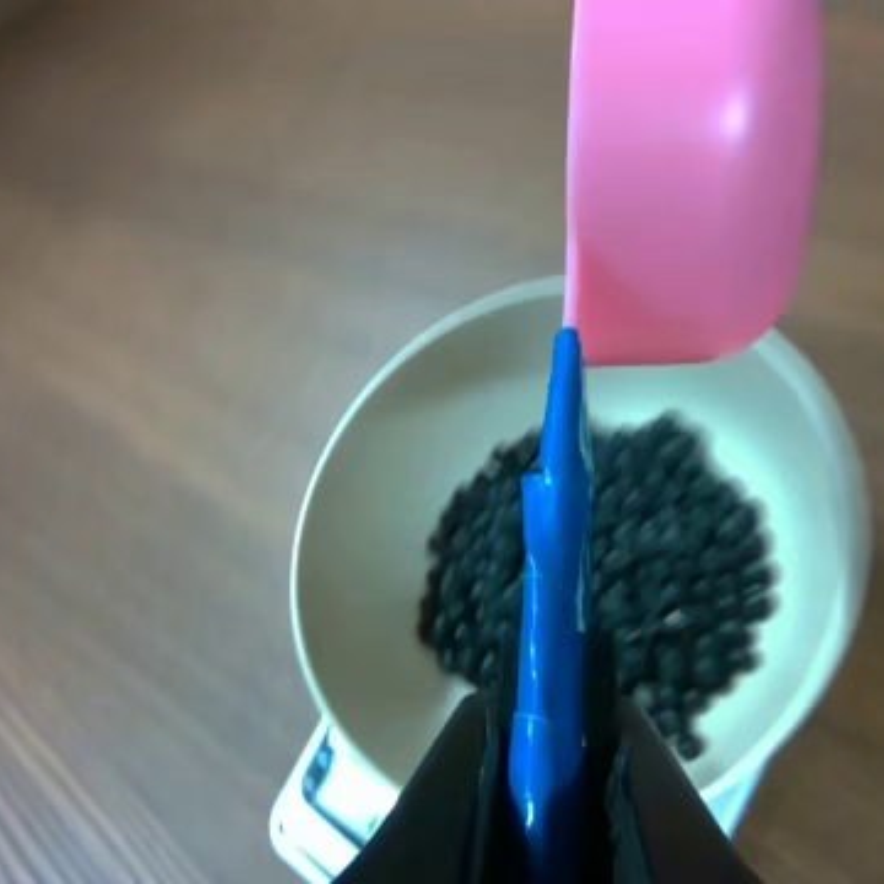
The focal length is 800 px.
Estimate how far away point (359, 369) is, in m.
0.411
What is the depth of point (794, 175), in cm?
11.7
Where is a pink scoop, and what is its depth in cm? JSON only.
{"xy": [696, 96], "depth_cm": 11.2}
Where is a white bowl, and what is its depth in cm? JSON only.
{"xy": [450, 401], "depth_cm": 28.6}
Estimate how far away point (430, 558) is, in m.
0.297
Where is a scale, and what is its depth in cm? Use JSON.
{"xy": [335, 796], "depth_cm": 30.0}
